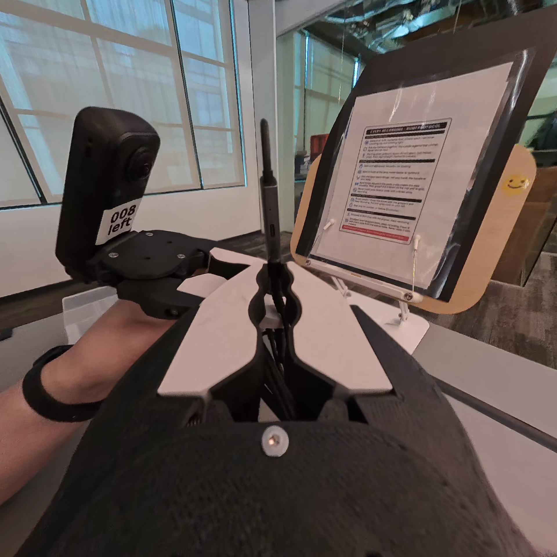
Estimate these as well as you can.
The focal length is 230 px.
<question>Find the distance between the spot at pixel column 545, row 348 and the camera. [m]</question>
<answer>It's 1.400 meters away.</answer>
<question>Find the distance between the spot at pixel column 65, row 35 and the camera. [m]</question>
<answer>It's 1.916 meters away.</answer>
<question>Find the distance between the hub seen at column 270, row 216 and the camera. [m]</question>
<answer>It's 0.130 meters away.</answer>
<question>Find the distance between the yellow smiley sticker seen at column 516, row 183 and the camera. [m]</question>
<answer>It's 0.286 meters away.</answer>
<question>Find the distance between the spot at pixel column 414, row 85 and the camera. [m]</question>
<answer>It's 0.350 meters away.</answer>
